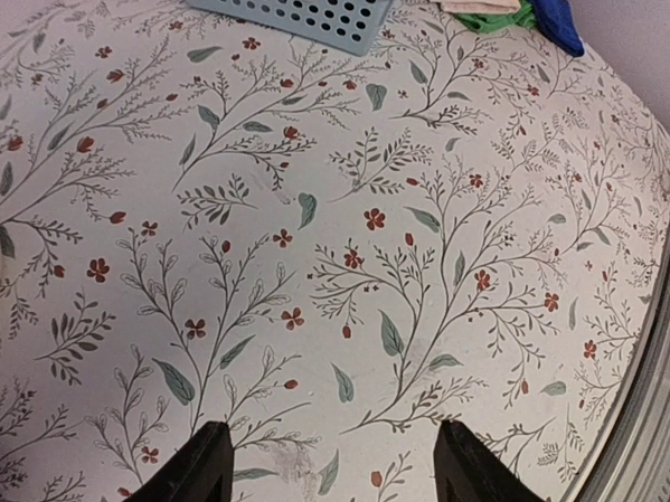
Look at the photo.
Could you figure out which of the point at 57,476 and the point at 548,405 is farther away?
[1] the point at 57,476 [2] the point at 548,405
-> 2
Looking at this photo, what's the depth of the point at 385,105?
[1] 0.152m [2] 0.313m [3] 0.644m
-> 2
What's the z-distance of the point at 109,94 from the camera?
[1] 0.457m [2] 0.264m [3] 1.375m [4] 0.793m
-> 2
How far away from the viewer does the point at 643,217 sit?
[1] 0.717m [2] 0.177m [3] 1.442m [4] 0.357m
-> 4
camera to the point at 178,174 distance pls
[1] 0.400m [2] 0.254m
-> 2
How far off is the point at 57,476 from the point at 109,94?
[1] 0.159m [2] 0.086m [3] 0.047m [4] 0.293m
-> 4
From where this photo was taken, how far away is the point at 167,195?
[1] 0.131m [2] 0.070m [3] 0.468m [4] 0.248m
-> 4
